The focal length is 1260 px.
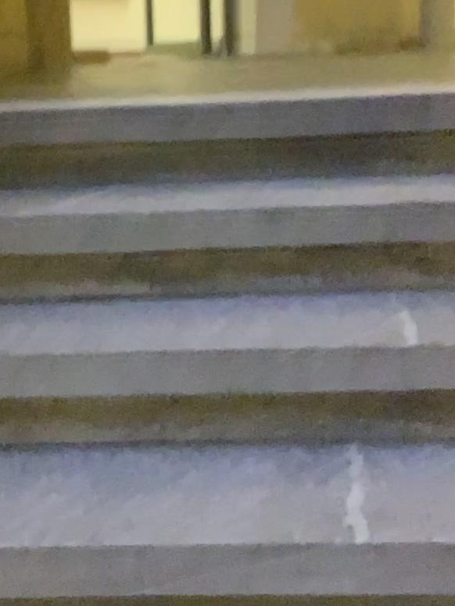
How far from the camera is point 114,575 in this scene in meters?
1.49

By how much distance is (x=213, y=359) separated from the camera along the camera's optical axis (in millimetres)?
1774

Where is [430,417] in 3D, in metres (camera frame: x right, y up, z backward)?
(0.29, -0.17, -1.85)

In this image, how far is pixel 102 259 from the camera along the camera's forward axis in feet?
6.73

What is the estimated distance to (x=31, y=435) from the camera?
5.96 feet

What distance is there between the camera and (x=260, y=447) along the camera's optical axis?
1782 mm

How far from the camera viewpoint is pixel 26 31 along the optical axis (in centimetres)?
447

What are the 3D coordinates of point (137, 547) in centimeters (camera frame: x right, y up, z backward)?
(-11, -29, -149)

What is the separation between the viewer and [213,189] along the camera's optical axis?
221 centimetres

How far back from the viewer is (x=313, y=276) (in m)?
2.02

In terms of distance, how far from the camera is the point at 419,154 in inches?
92.4
